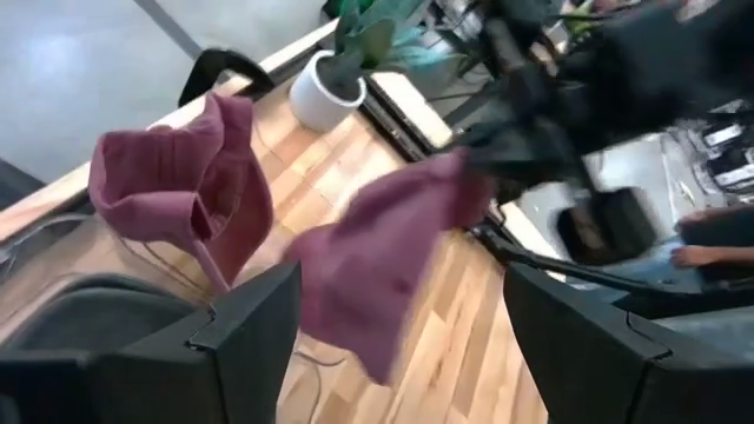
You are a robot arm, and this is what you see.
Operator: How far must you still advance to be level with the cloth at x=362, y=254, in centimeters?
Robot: 12.6 cm
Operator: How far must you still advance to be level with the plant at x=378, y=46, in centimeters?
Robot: 41.4 cm
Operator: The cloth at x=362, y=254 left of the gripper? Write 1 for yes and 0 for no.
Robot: 1
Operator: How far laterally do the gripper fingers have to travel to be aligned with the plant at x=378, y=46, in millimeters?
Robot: left 13 mm
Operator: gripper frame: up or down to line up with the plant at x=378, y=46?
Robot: up
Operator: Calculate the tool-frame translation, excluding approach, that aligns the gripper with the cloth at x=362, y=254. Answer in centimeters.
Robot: left 2.2 cm / down 5.3 cm
